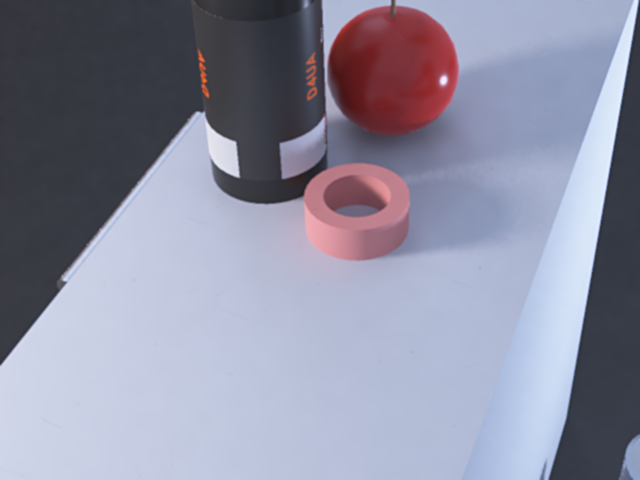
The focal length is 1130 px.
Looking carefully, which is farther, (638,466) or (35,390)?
(638,466)

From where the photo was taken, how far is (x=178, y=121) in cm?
137.1

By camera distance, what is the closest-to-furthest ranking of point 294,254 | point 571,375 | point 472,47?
point 294,254 < point 472,47 < point 571,375

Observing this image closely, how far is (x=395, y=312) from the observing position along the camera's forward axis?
0.50m

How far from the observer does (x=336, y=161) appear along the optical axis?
58.6 cm

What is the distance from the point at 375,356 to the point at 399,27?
0.580 ft

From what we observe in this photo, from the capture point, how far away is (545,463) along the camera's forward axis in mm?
880

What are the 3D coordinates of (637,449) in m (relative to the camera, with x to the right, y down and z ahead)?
(0.233, 0.154, 0.828)

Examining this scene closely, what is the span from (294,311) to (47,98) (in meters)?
0.99

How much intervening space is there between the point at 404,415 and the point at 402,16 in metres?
0.22

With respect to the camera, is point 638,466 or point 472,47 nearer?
point 472,47

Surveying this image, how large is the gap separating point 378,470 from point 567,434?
0.59 metres

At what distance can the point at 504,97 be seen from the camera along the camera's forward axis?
2.050 feet

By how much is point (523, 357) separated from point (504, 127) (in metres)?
0.13

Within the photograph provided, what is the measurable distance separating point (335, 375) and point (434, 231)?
0.338 ft

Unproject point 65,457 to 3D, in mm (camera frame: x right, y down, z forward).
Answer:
(-101, 86, 447)

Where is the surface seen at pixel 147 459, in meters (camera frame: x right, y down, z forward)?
(-0.068, 0.087, 0.445)

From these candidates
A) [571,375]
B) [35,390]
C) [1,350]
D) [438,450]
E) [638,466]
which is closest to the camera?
[438,450]

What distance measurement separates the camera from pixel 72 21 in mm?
1559

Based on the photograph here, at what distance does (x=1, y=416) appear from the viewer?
46.4 centimetres

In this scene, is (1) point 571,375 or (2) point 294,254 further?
(1) point 571,375

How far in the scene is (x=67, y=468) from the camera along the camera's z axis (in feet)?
1.45

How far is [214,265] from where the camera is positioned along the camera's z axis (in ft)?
1.74
